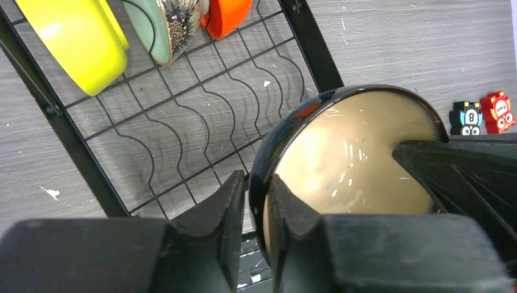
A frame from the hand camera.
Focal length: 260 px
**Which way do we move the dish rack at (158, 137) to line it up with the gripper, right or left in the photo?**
right

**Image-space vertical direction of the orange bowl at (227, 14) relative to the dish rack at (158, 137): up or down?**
up

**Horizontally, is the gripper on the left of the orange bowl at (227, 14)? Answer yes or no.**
no

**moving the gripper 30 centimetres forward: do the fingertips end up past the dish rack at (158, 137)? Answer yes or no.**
yes

